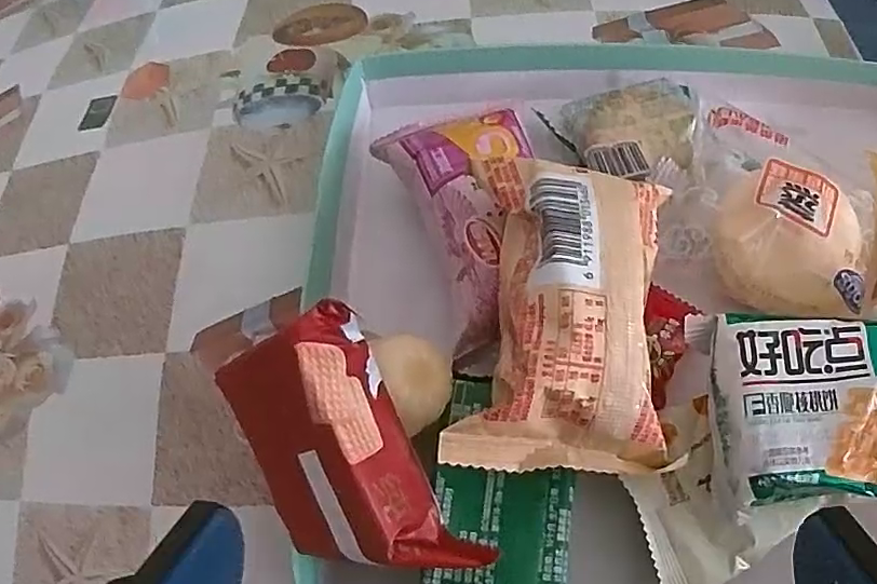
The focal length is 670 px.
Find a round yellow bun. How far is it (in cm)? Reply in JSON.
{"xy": [773, 266], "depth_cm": 21.4}
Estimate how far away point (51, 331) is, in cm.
24.2
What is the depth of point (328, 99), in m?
0.305
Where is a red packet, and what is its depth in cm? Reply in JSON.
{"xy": [306, 392], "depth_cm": 15.5}
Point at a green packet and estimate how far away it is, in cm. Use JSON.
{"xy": [522, 514], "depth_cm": 18.4}
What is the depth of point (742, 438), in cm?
17.6
